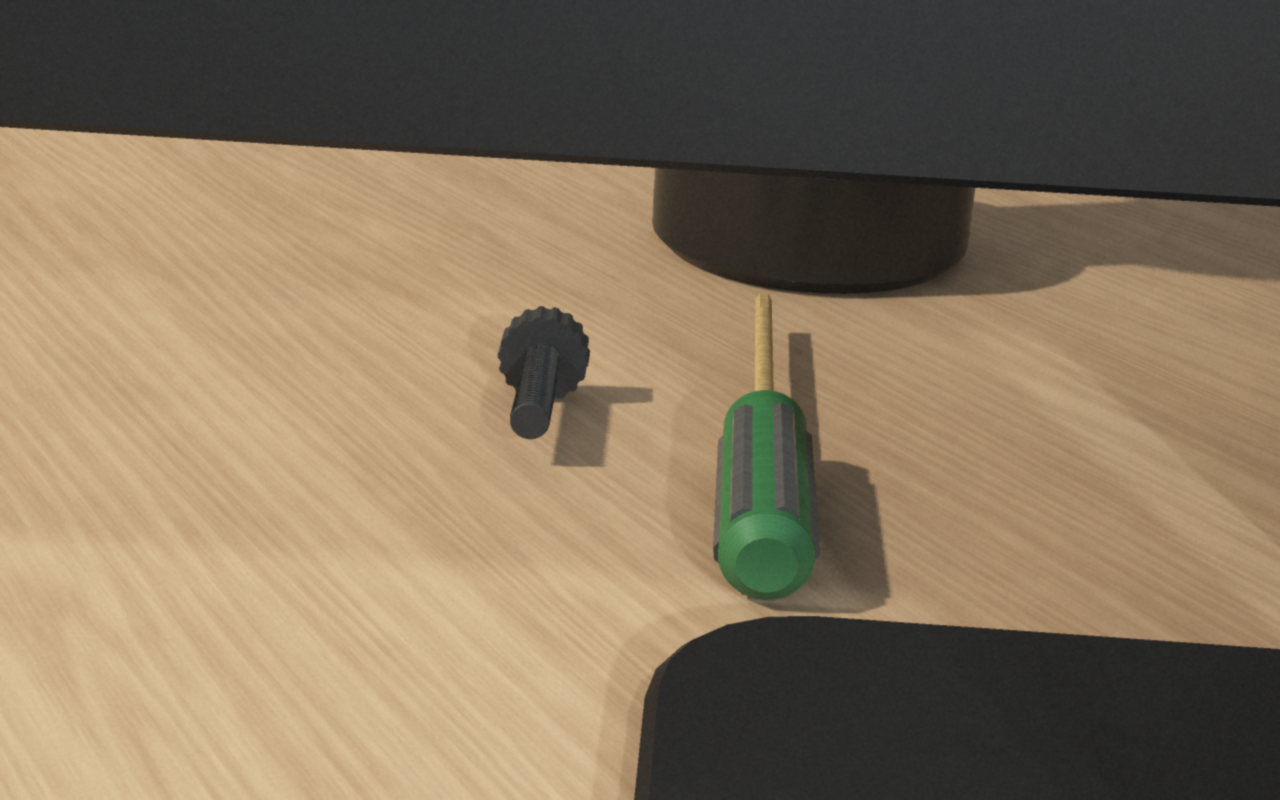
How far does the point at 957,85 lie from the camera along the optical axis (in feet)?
0.503

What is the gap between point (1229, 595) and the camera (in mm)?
308

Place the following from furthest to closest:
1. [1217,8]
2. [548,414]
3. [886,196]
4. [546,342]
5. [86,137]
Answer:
[86,137], [886,196], [546,342], [548,414], [1217,8]

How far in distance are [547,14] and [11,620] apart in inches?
6.81

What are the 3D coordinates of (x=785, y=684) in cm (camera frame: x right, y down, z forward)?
(2.1, 4.2, 25.6)

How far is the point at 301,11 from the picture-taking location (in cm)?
15.4

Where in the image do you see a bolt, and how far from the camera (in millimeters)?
(541, 365), 355 millimeters

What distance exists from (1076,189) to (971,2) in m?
0.020

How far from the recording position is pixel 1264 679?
0.866ft

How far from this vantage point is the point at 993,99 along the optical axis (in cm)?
15.4

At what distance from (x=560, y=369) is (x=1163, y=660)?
147mm

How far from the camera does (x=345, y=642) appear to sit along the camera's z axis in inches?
11.02

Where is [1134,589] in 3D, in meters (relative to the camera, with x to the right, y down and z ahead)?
(0.087, 0.033, 0.308)

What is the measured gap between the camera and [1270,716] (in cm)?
25.5

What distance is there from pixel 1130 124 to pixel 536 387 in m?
0.202

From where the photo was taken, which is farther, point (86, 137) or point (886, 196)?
point (86, 137)

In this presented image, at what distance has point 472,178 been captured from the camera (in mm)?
520

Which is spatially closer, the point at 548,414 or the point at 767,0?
the point at 767,0
